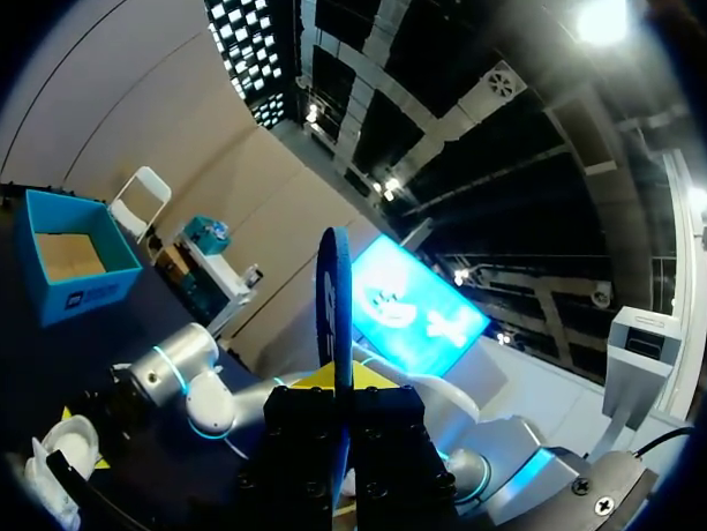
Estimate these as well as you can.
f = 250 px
Between the point at [393, 242] and the point at [280, 67], the nearer to the camera turns out to be the point at [393, 242].
Measured from the camera, the point at [183, 281] is 1.50 m away.
The point at [533, 339] sits deeper in the scene than the point at [211, 109], by 4.47 m.
In this image, the depth of the point at [413, 191] is roughly 6.69 m.
Seen from the camera, the point at [245, 255] lies at a depth of 2.11 m.
In the real scene, the point at [393, 242] and the point at [280, 67] are separated by 7.11 m, point to point.
